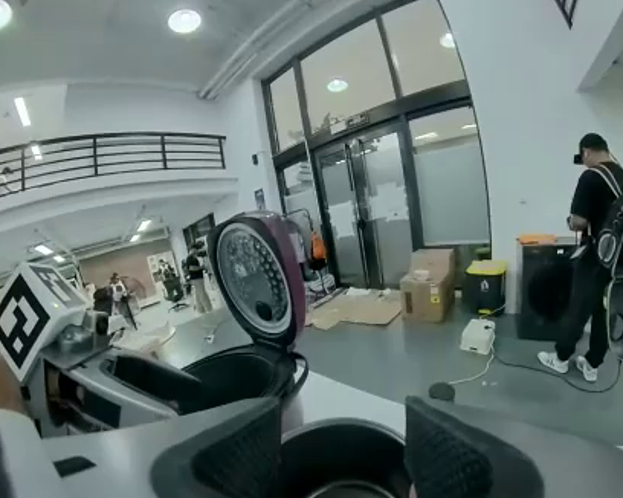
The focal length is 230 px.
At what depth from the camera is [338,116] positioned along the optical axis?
3448mm

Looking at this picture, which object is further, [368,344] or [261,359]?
[368,344]

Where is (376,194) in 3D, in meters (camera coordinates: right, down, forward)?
(0.920, -0.802, 3.250)

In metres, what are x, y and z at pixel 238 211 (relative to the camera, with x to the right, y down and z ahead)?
(-1.559, -0.816, 4.980)

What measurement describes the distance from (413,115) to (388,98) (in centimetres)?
44.9

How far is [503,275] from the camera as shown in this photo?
182.3 cm

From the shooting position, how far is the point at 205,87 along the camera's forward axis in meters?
4.357

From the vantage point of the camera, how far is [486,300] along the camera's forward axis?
1932mm

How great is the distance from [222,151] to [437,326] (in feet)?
17.090

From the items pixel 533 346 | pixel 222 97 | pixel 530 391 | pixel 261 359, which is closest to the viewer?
pixel 261 359

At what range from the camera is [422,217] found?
9.449ft

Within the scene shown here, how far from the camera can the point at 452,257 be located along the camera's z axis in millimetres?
2400

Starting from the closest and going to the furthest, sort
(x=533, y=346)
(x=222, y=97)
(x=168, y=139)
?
(x=533, y=346), (x=168, y=139), (x=222, y=97)

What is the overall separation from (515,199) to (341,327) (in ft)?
7.939

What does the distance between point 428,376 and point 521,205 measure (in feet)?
6.617

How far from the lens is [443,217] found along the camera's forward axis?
105.88 inches

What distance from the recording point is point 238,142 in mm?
4590

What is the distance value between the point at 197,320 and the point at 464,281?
4389mm

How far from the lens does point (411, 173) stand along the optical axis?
284.4 cm

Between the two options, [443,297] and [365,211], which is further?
[365,211]

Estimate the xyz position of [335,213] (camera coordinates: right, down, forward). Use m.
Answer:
(0.381, -0.596, 3.801)

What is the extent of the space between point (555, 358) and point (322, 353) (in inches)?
79.59

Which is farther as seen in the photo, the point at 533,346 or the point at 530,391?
the point at 533,346
